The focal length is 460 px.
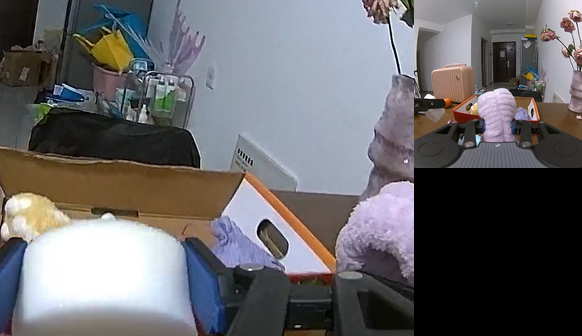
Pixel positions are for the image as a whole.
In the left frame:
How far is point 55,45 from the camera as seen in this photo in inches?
165.62

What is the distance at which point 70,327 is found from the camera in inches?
4.35

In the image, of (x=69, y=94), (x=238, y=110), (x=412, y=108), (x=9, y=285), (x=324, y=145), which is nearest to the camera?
(x=9, y=285)

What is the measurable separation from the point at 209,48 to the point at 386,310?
79.07 inches

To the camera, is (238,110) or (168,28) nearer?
(238,110)

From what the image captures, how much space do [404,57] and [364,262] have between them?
916 mm

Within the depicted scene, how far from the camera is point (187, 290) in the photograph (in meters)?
0.128

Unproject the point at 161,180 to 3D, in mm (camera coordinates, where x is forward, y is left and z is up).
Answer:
(548, 55, -15)

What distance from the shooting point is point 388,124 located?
68.1cm

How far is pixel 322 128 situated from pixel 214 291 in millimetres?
1209

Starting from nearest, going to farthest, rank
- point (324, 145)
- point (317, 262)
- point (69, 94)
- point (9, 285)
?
point (9, 285), point (317, 262), point (324, 145), point (69, 94)

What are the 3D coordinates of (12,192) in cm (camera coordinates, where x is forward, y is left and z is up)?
(49.1, 22.2, -3.1)

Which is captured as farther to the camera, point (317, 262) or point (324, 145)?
point (324, 145)

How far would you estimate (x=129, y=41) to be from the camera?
8.389 ft

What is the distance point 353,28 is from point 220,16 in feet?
3.001

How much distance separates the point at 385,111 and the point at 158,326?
0.668 metres

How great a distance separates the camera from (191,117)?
7.096 feet

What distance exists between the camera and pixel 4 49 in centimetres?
427.2

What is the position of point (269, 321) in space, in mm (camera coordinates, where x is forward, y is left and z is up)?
(85, -13, -30)

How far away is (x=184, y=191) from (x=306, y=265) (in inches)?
7.60

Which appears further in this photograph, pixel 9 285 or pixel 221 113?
pixel 221 113

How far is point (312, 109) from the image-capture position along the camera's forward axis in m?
1.319

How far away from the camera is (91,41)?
8.862 ft
